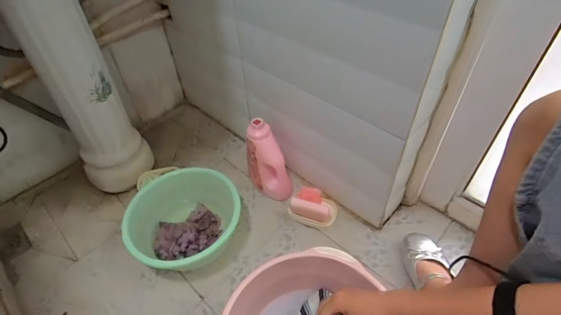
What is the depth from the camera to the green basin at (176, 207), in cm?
77.0
